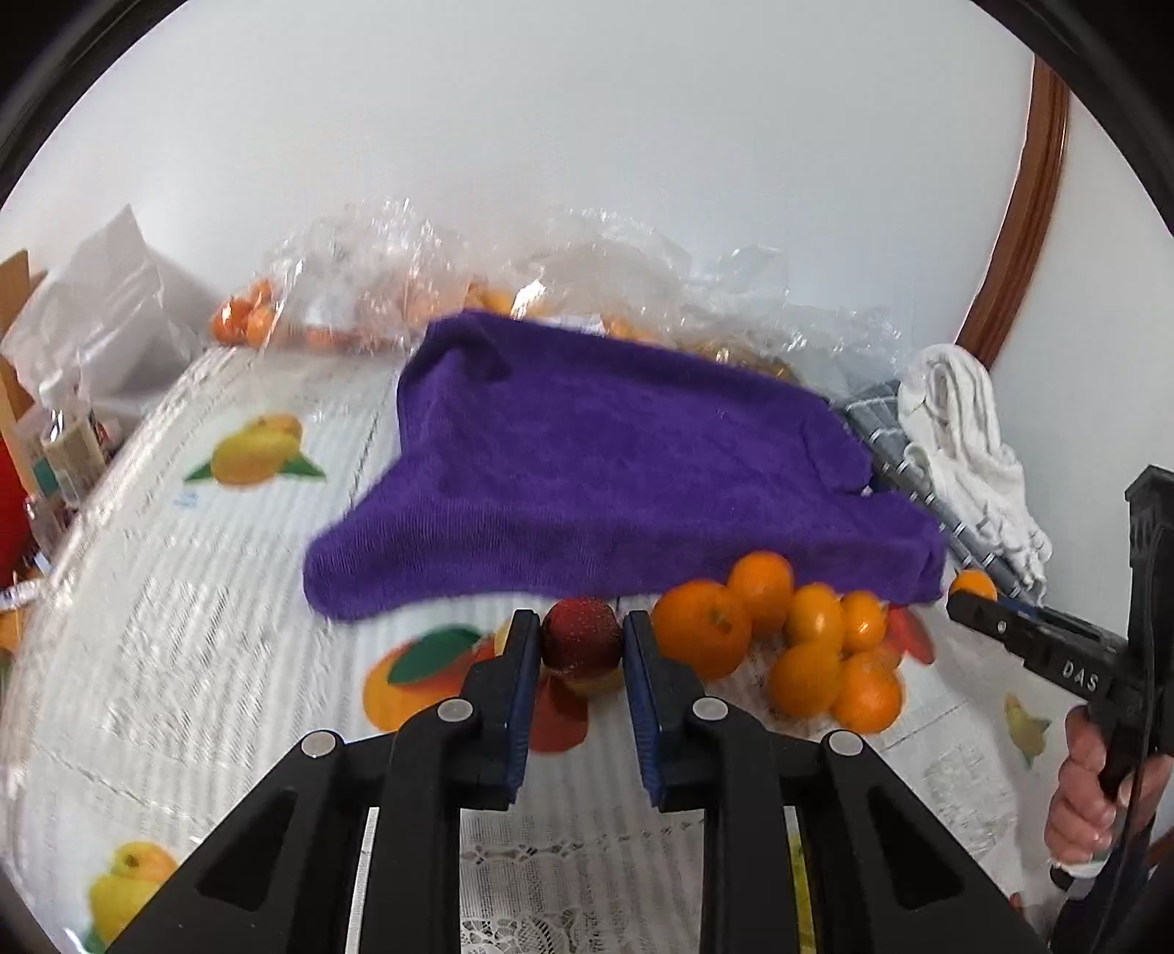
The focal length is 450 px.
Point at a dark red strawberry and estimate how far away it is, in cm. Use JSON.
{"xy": [580, 630], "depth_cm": 11.2}
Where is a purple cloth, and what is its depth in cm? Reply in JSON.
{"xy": [564, 461], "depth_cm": 25.5}
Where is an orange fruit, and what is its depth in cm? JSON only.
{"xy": [698, 621], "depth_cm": 15.9}
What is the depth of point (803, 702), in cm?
15.8
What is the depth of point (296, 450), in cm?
21.1
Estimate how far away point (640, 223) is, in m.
0.382
